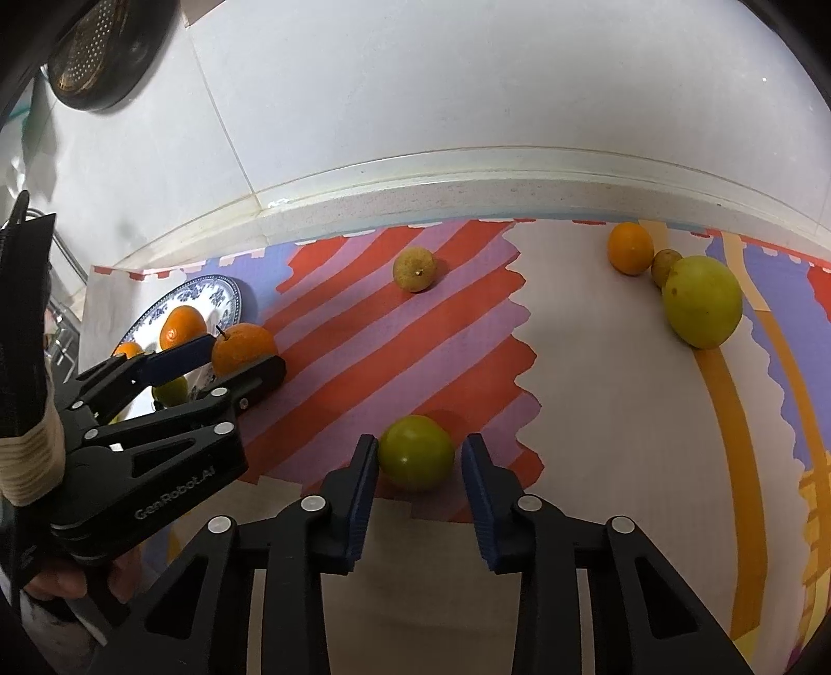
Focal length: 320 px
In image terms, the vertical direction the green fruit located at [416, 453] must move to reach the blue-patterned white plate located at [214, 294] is up.
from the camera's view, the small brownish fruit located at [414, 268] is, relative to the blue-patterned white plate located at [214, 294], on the right.
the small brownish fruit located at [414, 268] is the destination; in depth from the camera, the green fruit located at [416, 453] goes farther
